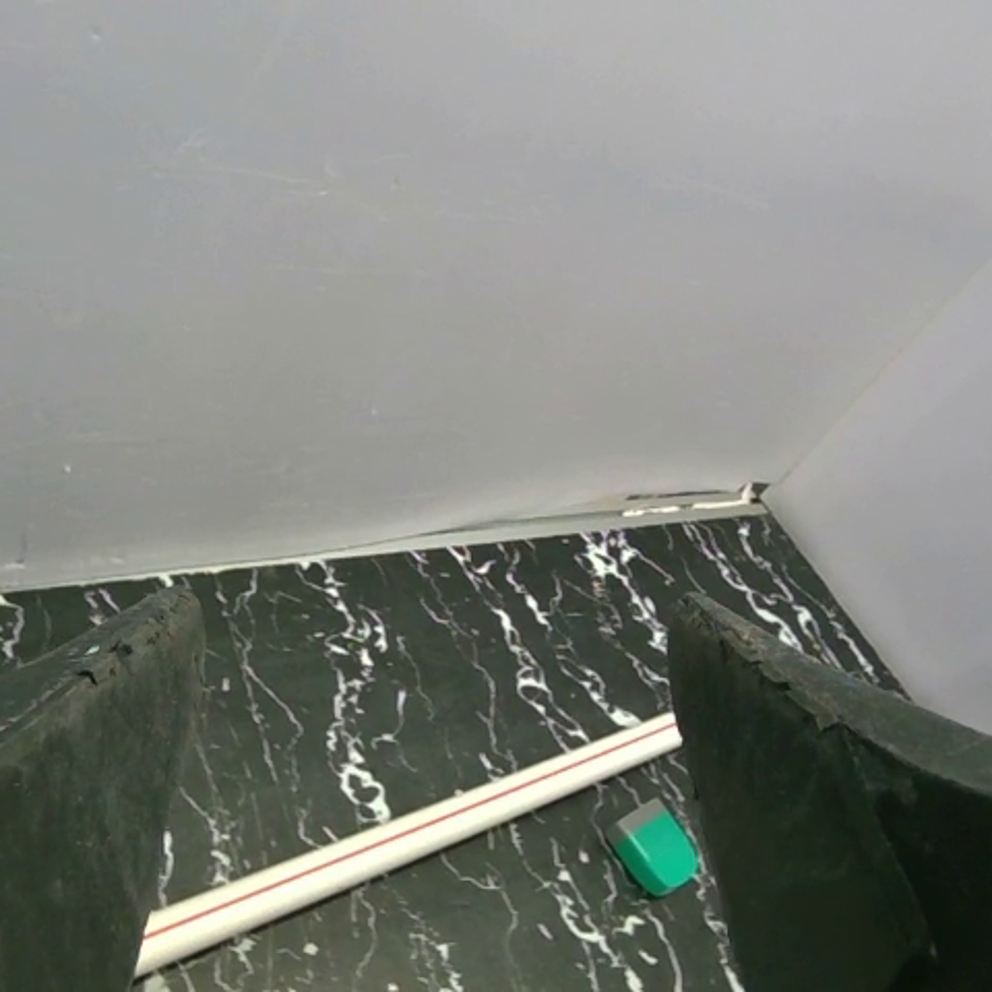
Q: Camera distance of the red-striped white rail at <412, 842>? I need it in millimetres. Reply in plain English.
A: 513 mm.
Q: 20 mm of clearance, enough for the green block at <656, 846>? Return a boolean.
A: false
Q: Please report the distance between the lens and the green block at <656, 846>. I need it in millimetres. Reply in plain English.
A: About 570 mm from the camera.
